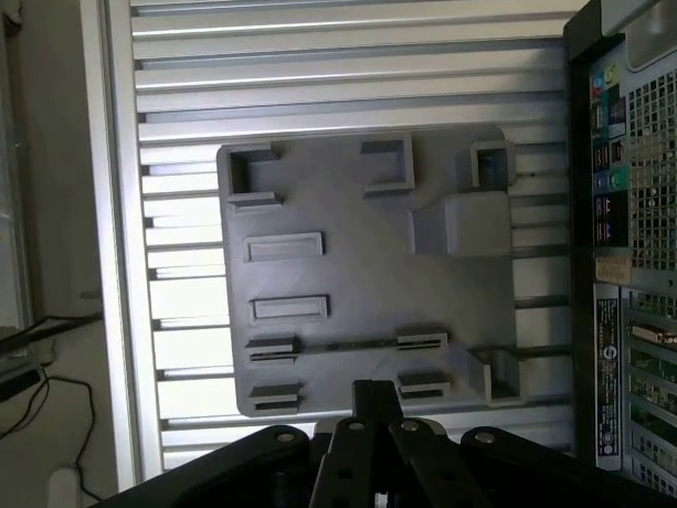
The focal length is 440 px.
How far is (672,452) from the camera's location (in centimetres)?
27.0

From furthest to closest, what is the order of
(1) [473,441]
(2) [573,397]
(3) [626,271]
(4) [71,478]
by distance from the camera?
(4) [71,478] → (2) [573,397] → (3) [626,271] → (1) [473,441]

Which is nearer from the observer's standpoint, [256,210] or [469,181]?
[469,181]

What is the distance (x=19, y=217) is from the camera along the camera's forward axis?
1.13 m

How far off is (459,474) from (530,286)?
28.6cm

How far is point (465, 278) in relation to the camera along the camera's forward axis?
0.33 meters

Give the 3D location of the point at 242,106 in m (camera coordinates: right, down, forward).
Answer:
(-0.074, -0.113, 0.335)

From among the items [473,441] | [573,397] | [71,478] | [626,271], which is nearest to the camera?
[473,441]

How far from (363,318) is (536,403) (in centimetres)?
15.4

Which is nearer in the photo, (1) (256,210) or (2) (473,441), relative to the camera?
(2) (473,441)

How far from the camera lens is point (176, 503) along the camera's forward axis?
0.07 metres

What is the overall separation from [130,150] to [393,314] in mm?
238

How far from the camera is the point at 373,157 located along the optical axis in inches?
12.86

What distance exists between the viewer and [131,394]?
13.47 inches

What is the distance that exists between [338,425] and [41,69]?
1457 millimetres

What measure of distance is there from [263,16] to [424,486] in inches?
13.72

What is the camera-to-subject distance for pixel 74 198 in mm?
1186

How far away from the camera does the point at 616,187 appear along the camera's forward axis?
0.29 metres

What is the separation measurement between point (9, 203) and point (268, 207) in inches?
43.57

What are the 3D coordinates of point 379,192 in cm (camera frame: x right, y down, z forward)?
(2.8, -4.2, 30.2)

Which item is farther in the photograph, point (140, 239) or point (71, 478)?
point (71, 478)

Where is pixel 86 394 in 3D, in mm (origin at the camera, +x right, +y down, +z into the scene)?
(-728, 407, 1241)

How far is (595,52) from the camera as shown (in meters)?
0.29
